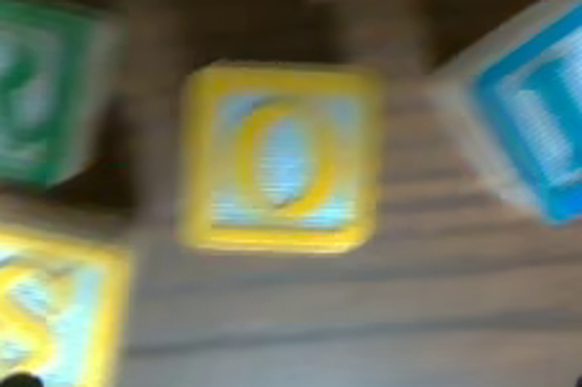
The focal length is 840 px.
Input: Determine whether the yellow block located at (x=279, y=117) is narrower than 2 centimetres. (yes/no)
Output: no
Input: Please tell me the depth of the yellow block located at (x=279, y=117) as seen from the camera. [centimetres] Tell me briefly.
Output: About 13.7 centimetres from the camera.
